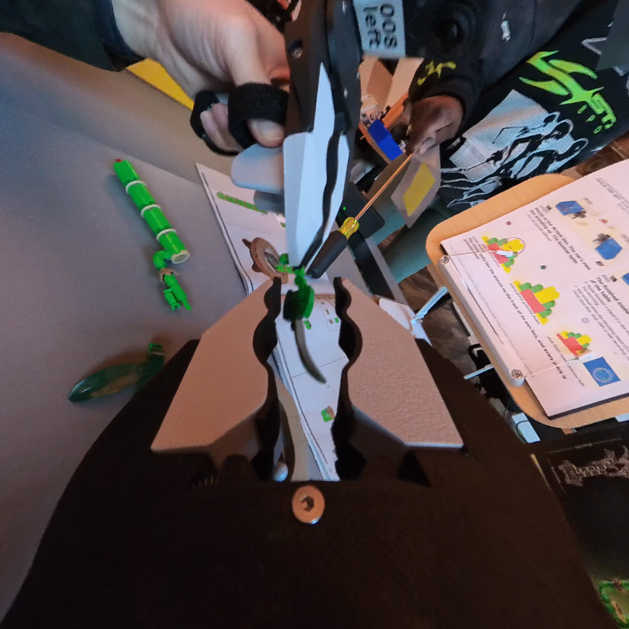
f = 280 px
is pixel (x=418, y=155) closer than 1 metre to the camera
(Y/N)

Y.

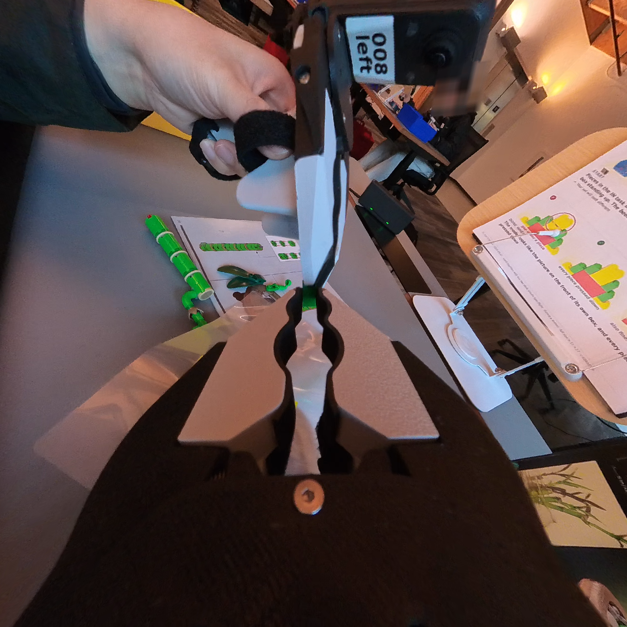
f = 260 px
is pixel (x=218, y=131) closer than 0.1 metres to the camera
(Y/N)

N.

